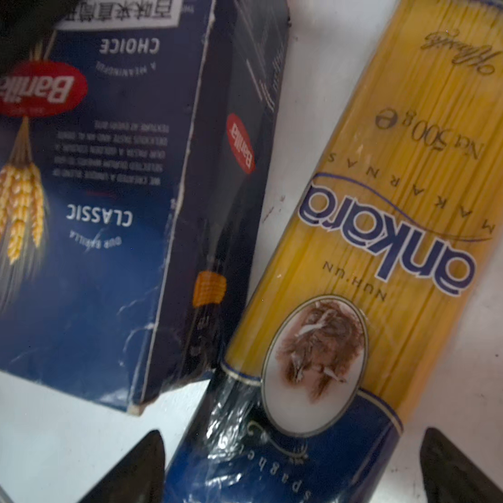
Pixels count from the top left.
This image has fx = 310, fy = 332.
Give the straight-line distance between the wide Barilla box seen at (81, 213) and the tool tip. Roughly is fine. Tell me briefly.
approx 10 centimeters
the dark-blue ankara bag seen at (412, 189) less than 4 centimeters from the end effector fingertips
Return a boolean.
false
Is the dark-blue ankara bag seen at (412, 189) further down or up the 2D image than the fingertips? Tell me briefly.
The dark-blue ankara bag seen at (412, 189) is further up in the 2D image.
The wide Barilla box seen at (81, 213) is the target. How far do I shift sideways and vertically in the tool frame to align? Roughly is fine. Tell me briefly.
Shift 8 centimeters to the left and 6 centimeters up.
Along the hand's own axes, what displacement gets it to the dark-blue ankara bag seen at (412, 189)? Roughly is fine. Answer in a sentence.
You'd move 5 centimeters to the right, 6 centimeters up and 7 centimeters forward.
